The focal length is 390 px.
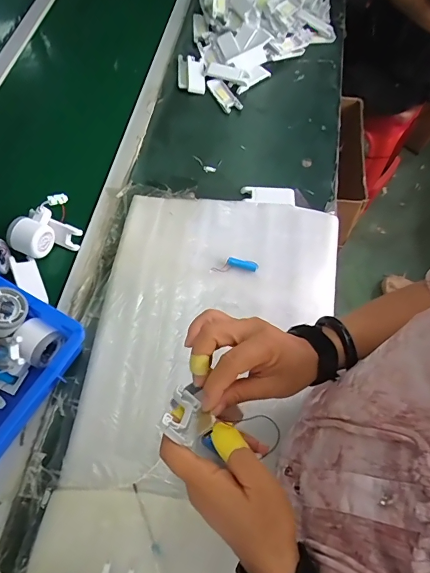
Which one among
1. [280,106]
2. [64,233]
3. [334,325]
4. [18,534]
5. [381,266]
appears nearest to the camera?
[334,325]

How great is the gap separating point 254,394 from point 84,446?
12.91 inches

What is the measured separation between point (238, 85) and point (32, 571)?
36.48 inches

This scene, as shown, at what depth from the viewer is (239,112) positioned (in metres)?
0.85

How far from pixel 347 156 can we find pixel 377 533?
3.138 feet

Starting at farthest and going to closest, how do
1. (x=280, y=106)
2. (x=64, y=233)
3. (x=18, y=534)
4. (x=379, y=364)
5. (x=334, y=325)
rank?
(x=280, y=106), (x=64, y=233), (x=18, y=534), (x=334, y=325), (x=379, y=364)

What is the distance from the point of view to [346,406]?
0.31 meters

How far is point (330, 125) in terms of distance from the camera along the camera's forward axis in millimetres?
824

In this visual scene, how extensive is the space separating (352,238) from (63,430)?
52.43 inches

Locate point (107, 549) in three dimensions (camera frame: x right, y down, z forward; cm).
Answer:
(-13.4, 32.9, 49.2)

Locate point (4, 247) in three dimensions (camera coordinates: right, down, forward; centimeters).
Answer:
(-34.5, -6.4, 64.4)

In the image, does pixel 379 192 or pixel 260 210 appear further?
pixel 379 192

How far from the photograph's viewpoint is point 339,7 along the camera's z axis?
101.6 centimetres

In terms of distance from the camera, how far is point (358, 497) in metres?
0.28

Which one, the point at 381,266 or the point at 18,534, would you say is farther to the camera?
the point at 381,266

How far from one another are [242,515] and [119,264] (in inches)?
18.37

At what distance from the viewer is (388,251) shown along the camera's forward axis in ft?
5.23

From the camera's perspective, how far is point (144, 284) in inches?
25.77

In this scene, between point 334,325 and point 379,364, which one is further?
point 334,325

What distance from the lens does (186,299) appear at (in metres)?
0.65

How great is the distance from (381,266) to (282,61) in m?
0.98

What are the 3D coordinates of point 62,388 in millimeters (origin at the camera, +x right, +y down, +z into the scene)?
(-225, 150, 580)

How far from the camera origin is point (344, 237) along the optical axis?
1098 mm
